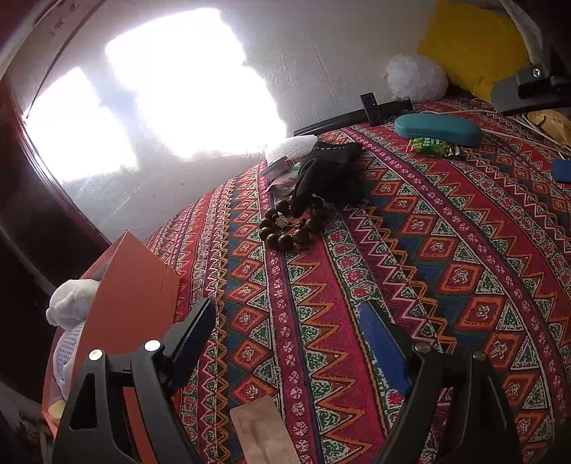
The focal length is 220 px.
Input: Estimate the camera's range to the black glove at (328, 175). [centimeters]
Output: 27.2 centimeters.
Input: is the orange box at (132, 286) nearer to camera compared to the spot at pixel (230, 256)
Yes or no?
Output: Yes.
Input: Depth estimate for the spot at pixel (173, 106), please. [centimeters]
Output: 45.6 centimeters.
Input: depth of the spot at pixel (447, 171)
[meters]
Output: 0.224 meters.
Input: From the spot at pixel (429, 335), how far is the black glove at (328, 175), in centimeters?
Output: 21.8 centimeters.
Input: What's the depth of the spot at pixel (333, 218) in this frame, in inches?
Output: 10.4 inches.
